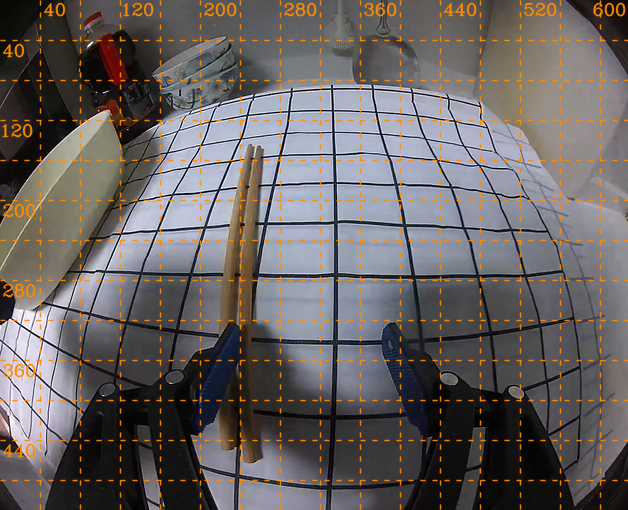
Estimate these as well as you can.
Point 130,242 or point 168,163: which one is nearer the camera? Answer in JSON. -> {"value": "point 130,242"}
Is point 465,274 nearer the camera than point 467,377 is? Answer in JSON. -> {"value": false}
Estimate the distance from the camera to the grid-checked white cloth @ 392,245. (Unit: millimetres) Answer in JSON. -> {"value_mm": 151}
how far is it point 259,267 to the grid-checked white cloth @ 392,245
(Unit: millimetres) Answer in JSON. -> {"value_mm": 83}
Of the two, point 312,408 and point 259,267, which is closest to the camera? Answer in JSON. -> {"value": "point 312,408"}
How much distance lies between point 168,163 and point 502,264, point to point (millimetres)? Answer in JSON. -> {"value_mm": 317}
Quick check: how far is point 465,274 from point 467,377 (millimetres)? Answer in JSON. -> {"value_mm": 65}
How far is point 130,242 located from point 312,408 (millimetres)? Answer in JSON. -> {"value_mm": 188}
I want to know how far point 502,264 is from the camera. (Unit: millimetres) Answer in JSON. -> {"value_mm": 137}
